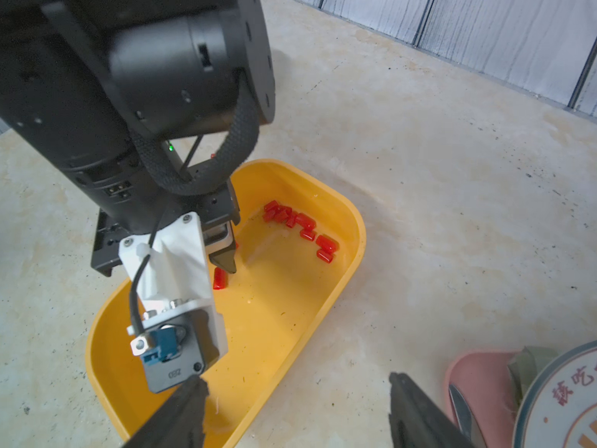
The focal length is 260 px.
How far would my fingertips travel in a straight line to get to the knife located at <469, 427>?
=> 195 mm.
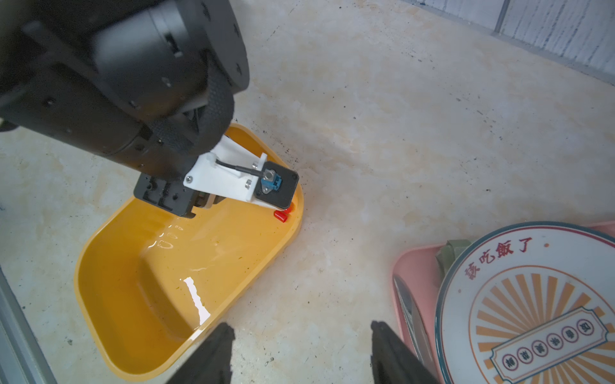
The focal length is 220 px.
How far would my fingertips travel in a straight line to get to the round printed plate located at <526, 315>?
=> 240 mm.
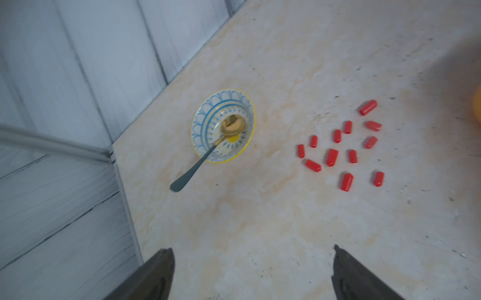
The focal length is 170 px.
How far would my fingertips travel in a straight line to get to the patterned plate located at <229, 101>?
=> 247 mm.
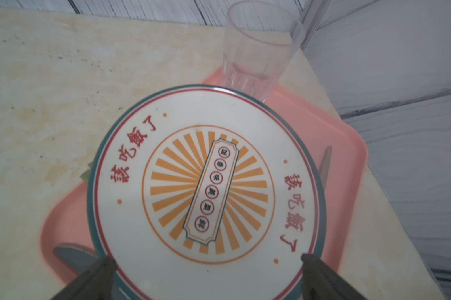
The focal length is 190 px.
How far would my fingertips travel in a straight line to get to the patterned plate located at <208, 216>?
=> 71 mm.
